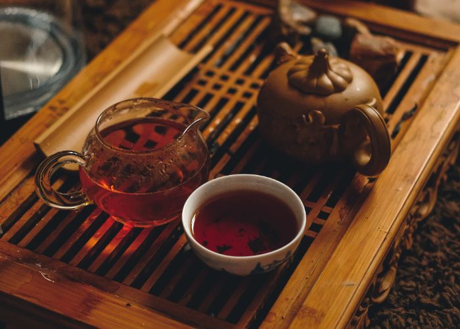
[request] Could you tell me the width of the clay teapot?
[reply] About 10.4cm.
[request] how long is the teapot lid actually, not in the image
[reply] About 4.6cm.
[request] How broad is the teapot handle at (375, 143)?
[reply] About 3.1cm.
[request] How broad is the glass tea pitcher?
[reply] About 8.7cm.
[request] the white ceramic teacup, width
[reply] About 8.2cm.
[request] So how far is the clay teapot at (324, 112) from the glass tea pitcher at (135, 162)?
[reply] About 14.1cm.
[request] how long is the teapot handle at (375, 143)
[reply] About 5.0cm.
